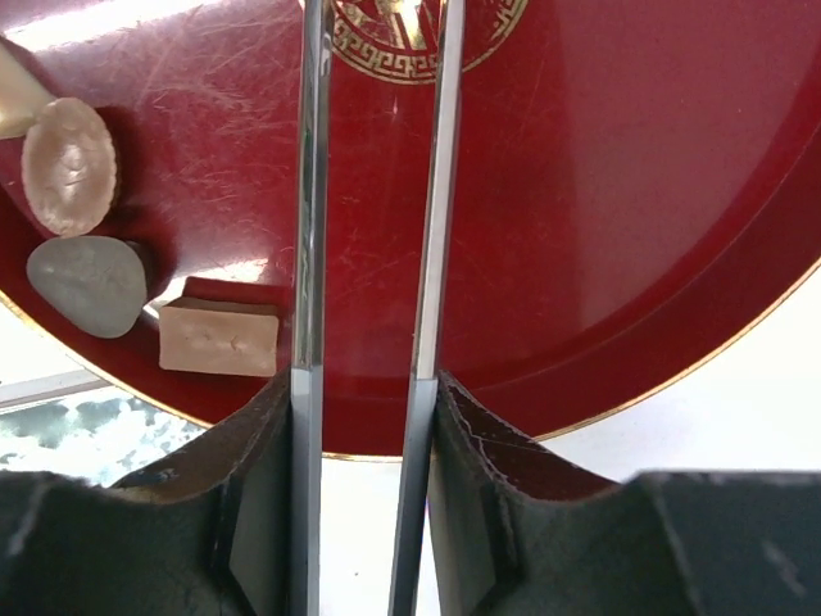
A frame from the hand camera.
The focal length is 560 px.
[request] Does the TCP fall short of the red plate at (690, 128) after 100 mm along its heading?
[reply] No.
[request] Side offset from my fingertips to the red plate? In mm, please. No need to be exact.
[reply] Right 104 mm.
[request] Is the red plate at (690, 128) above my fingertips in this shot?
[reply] Yes.
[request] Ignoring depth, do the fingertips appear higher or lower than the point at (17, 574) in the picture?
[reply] Higher.
